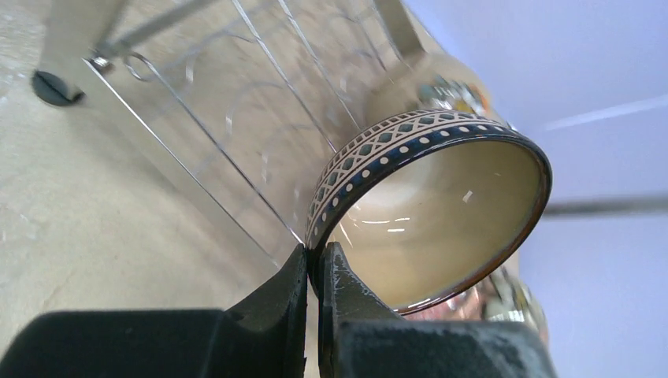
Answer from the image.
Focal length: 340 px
In this image, is the spot at pixel (206, 94) over 40cm away from the camera? Answer: No
Is the spot at pixel (225, 81) less than 40cm away from where the picture was taken? Answer: Yes
Could you check if the spot at pixel (128, 287) is closer to the camera than 10cm? Answer: No
Q: distance between the spot at pixel (128, 287) and the spot at pixel (261, 277)? Answer in a sentence. Answer: Between the spot at pixel (128, 287) and the spot at pixel (261, 277), the distance is 9.7cm.
The spot at pixel (237, 213) and the spot at pixel (58, 177): which one is nearer to the camera? Answer in a sentence. Answer: Weighing the spot at pixel (237, 213) against the spot at pixel (58, 177) for camera distance, the nearer is the spot at pixel (58, 177).
